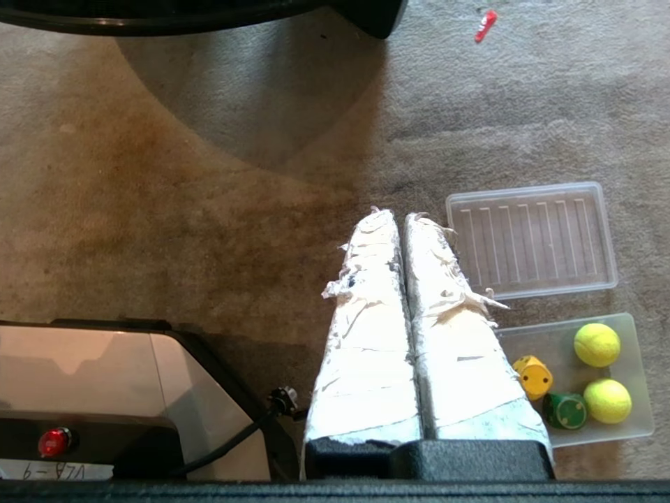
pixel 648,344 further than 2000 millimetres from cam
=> no
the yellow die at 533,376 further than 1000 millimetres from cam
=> no
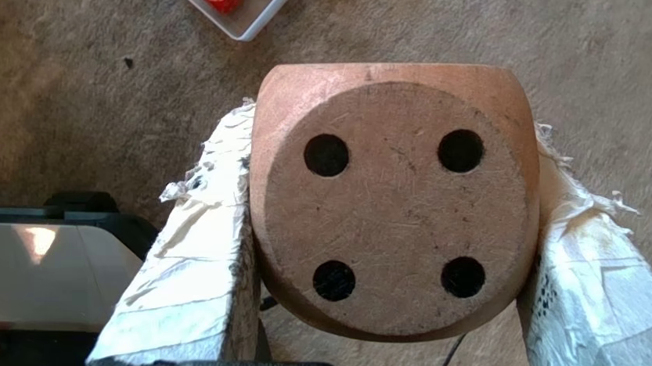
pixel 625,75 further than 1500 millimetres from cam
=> no
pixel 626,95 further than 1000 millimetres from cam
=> no
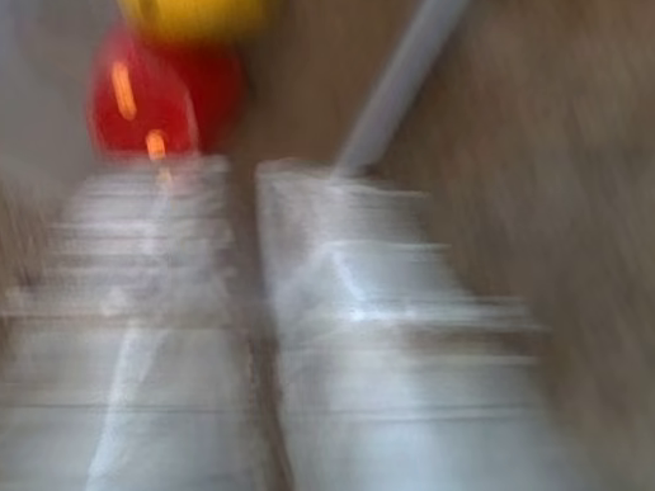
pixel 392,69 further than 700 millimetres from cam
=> no
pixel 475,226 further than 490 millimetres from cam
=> no
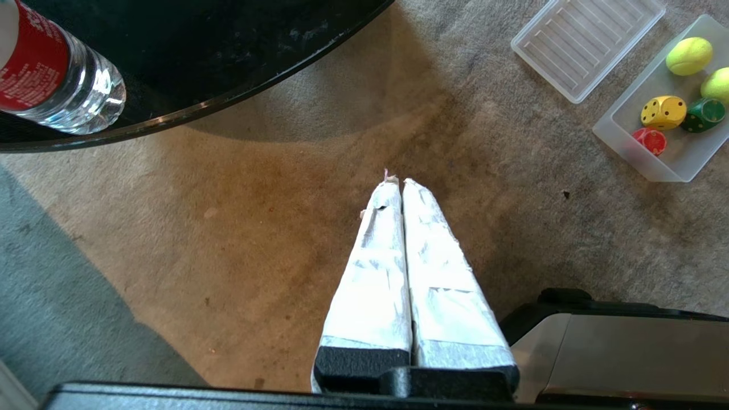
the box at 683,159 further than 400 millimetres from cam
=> yes
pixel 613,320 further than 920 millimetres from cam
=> no
